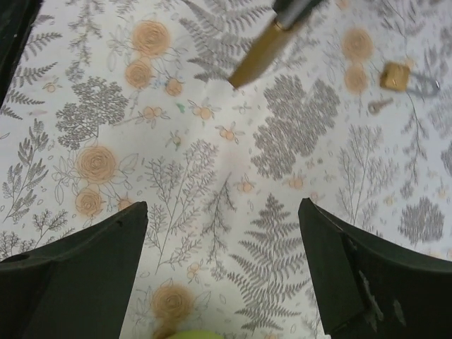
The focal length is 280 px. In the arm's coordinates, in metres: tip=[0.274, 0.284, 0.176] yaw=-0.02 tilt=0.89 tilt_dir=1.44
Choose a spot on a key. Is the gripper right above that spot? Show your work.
Key: at (374, 106)
Going straight down, the gripper lands at: (205, 192)
Offset right in the picture ≈ 0.202 m
Offset up in the picture ≈ 0.101 m
Picture right, in the arm's axes = (cos(yaw), sin(yaw)) = (cos(-0.02), sin(-0.02)) = (1.000, -0.020)
Picture up, in the arm's axes = (-sin(yaw), cos(yaw)) = (0.020, 1.000)
Move = offset right × picture right + offset up × picture up = 0.202 × (1.000, -0.020) + 0.101 × (0.020, 1.000) = (0.204, 0.097) m
Goal = tip + move = (0.274, 0.284) + (0.204, 0.097) = (0.478, 0.381) m
Length of the move = √(0.204² + 0.097²) = 0.226 m
Lined up (within 0.02 m)? 0.226 ≥ 0.02, so no
